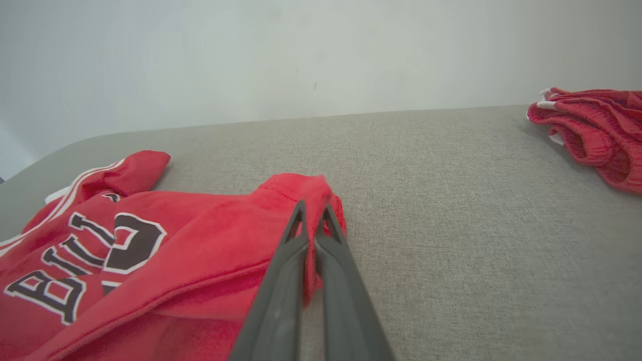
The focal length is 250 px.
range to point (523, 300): 133 mm
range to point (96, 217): 185 mm
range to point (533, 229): 164 mm
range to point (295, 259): 73 mm
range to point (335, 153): 270 mm
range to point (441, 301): 139 mm
